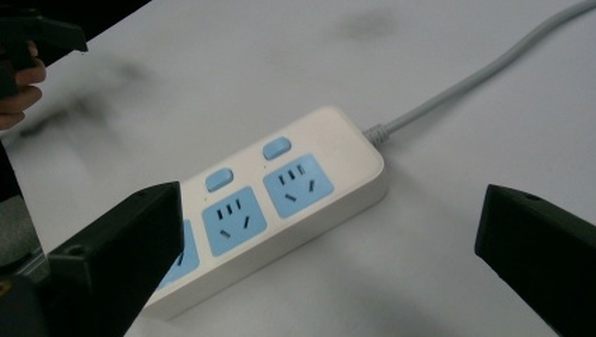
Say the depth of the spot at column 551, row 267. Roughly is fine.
7 cm.
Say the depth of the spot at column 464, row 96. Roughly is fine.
21 cm.
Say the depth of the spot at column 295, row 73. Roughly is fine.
29 cm.
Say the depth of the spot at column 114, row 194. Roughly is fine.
26 cm.
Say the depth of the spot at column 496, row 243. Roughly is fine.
8 cm.
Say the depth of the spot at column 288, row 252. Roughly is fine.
18 cm.
